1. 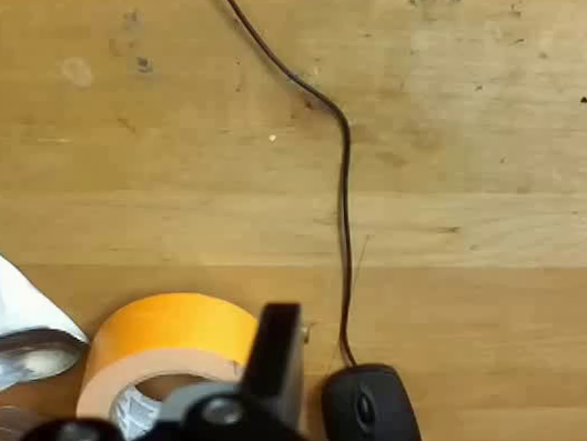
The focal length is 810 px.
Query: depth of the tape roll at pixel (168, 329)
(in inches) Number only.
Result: 18.5
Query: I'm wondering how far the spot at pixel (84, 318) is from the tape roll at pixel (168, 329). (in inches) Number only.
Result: 3.3
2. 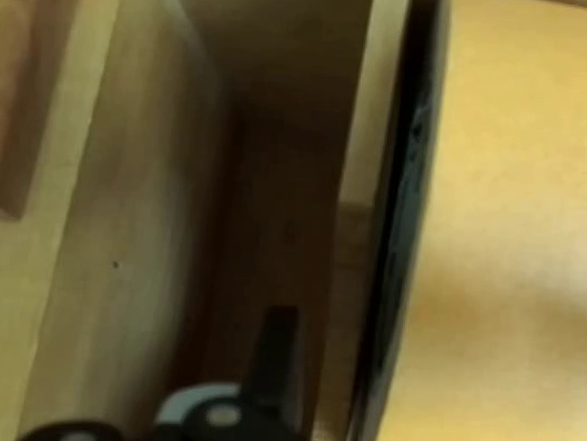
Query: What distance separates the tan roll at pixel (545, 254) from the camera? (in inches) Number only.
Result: 5.9
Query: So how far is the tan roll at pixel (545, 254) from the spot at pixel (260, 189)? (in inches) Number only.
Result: 7.1
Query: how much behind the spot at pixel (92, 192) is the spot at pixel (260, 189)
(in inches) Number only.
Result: 5.1
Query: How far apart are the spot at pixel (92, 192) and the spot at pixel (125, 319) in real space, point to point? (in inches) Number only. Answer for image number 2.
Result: 1.8
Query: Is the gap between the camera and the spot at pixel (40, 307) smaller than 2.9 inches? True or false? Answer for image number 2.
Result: false
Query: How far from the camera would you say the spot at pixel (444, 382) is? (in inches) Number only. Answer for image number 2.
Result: 6.0
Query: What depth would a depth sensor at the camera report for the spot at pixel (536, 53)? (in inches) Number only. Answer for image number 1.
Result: 17.2
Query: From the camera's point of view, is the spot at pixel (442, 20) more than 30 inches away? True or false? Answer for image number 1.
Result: false
